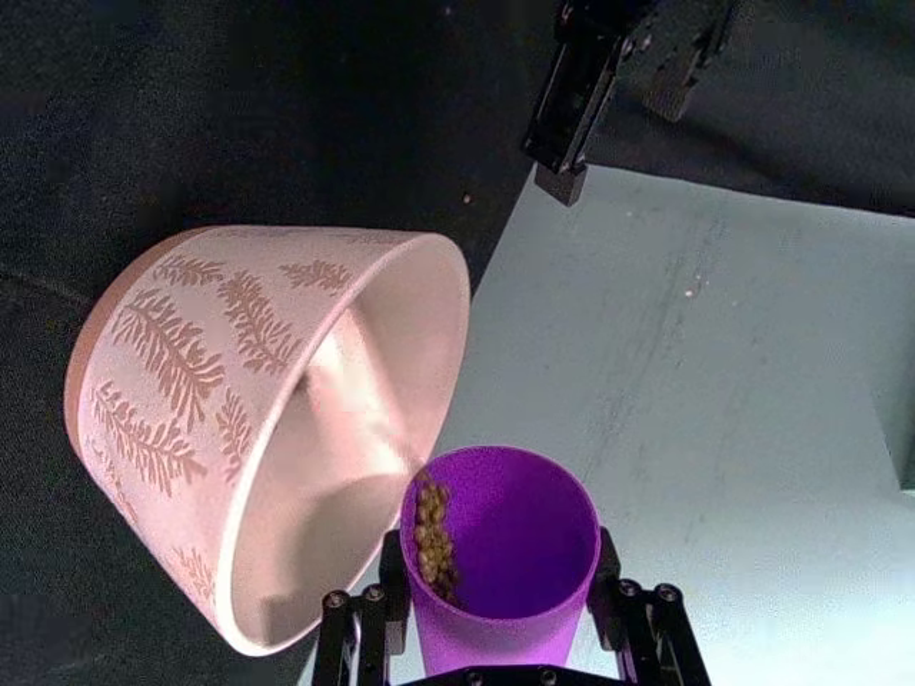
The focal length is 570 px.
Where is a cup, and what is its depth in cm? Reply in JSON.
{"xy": [262, 375], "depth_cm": 12.2}
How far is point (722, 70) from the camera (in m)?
0.69
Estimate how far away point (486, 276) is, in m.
0.81
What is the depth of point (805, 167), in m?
0.68
